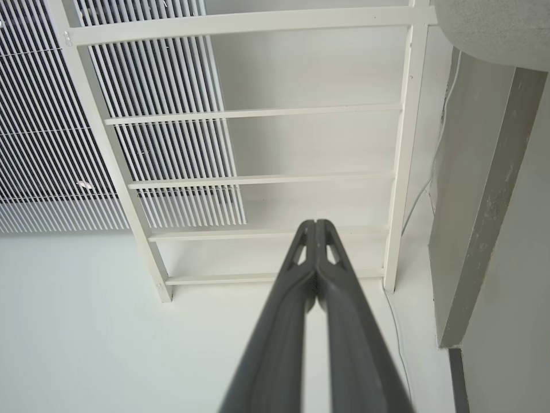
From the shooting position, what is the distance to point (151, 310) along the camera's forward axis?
113.6cm

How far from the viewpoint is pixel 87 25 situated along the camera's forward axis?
0.74 metres

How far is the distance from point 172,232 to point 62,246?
604mm

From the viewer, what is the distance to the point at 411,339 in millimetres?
950

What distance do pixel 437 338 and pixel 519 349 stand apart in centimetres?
34.8

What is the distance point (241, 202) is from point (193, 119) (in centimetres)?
30.4

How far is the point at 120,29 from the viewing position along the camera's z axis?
0.71 metres

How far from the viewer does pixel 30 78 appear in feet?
3.10

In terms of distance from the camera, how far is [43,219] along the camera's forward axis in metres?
1.30

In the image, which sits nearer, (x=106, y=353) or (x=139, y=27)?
(x=139, y=27)

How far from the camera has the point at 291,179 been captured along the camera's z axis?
0.83m

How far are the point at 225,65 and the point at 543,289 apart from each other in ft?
3.50

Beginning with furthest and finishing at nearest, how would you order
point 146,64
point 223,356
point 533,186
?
point 223,356
point 146,64
point 533,186

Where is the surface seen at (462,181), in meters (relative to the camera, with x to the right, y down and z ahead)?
(0.537, -0.071, 0.743)

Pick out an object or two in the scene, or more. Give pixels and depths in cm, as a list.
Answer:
- white wall [44,345]: 115.9 cm

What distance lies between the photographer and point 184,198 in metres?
0.98

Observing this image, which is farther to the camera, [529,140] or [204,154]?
[204,154]

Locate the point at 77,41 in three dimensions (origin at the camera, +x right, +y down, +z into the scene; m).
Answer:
(-0.489, -0.411, 0.729)
